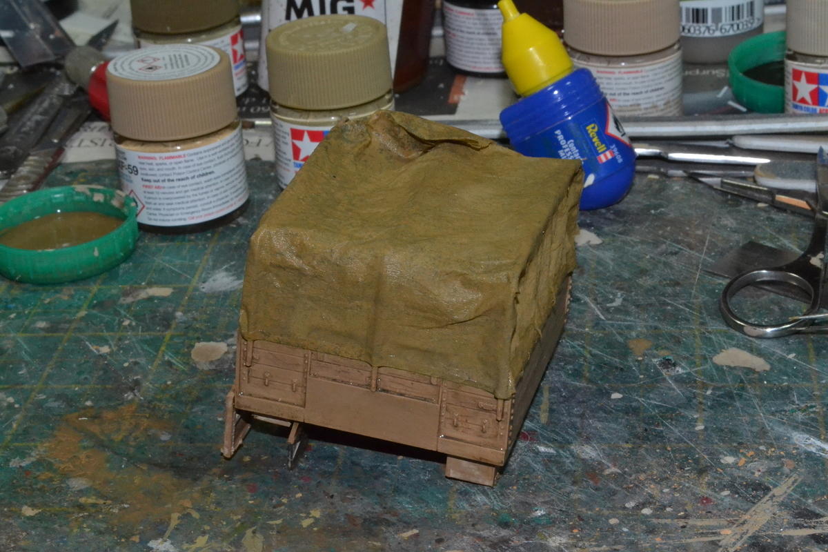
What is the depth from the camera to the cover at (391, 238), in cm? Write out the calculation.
Edge pixels: (265, 212), (563, 281)
Actual size across the view ≈ 6.5 cm
Size in pixels = √((563 − 265)² + (281 − 212)²) = 306 px
Focal length ≈ 1880 px
Distance from the camera = focal length × actual size ÷ size in pixels = 1880 × 6.5 ÷ 306 = 39.9 cm
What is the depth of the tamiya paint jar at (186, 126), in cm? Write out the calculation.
Edge pixels: (162, 44), (193, 227)
Actual size across the view ≈ 5.1 cm
Size in pixels = √((193 − 162)² + (227 − 44)²) = 186 px
Distance from the camera = focal length × actual size ÷ size in pixels = 1880 × 5.1 ÷ 186 = 51.5 cm
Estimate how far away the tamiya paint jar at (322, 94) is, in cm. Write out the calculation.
Edge pixels: (288, 22), (287, 186)
Actual size across the view ≈ 4.6 cm
Size in pixels = √((288 − 287)² + (186 − 22)²) = 164 px
Distance from the camera = focal length × actual size ÷ size in pixels = 1880 × 4.6 ÷ 164 = 52.7 cm
